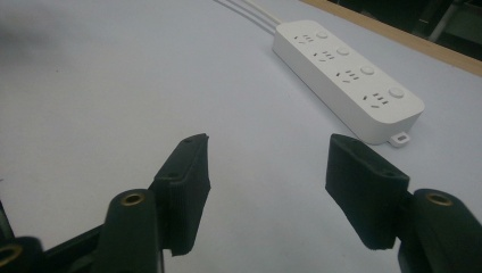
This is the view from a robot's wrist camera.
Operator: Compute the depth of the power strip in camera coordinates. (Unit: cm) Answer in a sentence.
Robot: The camera is 23.7cm from the power strip.
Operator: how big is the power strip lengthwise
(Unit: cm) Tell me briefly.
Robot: 19.3cm.
